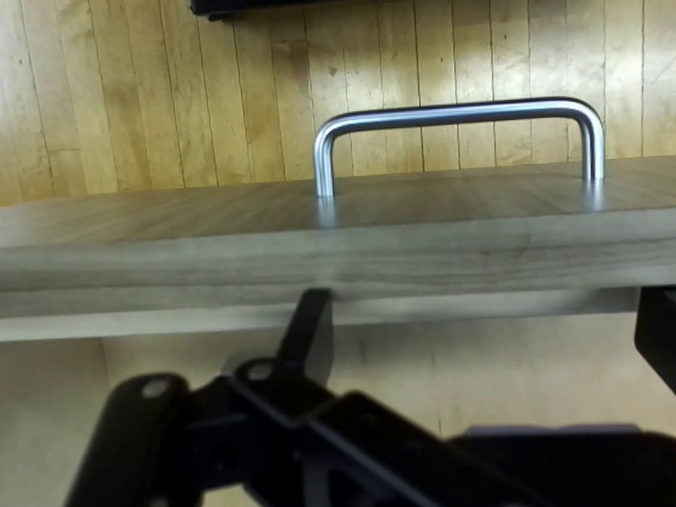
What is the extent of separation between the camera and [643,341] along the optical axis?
0.16m

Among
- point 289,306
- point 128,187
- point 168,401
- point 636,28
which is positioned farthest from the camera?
point 128,187

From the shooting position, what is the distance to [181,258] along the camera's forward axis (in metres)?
0.16

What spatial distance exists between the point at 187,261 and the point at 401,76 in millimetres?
817

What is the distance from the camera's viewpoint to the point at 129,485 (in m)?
0.09

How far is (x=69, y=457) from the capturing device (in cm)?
24.7

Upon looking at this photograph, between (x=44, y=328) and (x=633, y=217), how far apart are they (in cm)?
16.0

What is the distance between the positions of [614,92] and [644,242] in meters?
0.85

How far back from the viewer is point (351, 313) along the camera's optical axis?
15.6 centimetres

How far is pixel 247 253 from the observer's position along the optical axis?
0.506ft

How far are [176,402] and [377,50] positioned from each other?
0.88 metres

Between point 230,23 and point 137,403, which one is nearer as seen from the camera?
point 137,403

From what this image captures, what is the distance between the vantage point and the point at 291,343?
0.417 feet

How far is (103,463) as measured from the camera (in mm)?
92

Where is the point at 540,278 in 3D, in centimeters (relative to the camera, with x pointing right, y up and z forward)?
(5.2, -0.6, 14.6)

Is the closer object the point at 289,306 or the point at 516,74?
the point at 289,306

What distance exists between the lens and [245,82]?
37.10 inches

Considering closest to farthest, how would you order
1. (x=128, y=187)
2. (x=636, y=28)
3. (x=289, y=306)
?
(x=289, y=306) < (x=636, y=28) < (x=128, y=187)

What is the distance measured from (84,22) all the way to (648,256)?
3.350 feet

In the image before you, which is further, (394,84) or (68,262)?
(394,84)

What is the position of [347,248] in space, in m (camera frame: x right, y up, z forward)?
(0.003, 0.001, 0.150)

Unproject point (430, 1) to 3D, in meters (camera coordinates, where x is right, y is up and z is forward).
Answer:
(0.143, 0.390, 0.882)

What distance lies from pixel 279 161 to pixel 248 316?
0.82 metres
